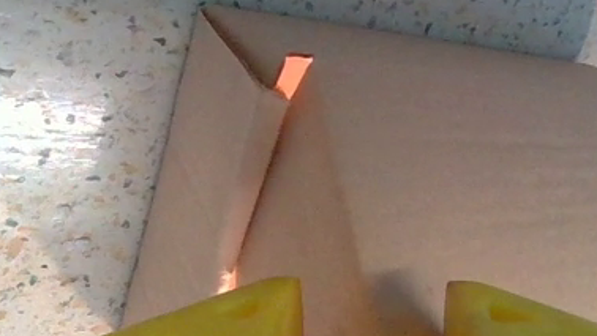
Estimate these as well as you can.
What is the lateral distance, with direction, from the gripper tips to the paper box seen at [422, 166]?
0.9 cm to the right
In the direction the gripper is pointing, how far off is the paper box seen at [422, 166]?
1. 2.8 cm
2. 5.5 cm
1
